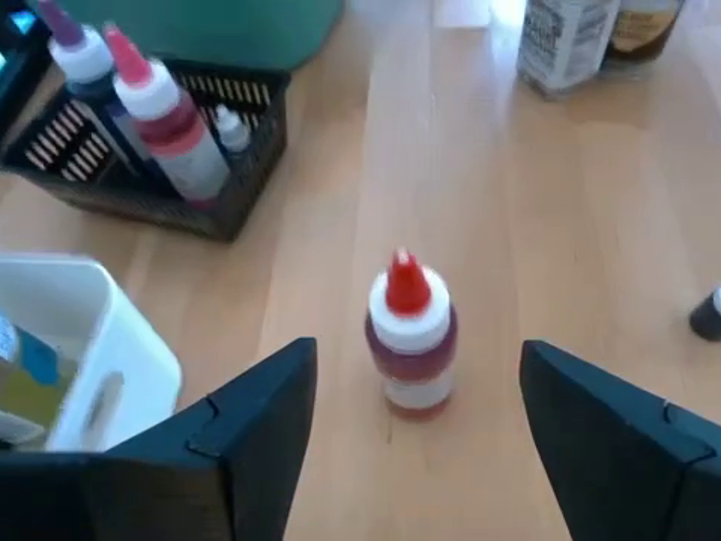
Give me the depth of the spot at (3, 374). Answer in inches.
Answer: 7.8 in
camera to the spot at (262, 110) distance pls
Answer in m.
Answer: 0.324 m
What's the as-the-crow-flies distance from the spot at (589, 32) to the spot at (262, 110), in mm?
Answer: 213 mm
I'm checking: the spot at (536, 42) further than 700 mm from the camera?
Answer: no
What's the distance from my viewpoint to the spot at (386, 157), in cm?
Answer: 32.8 cm
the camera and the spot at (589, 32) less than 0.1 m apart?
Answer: no
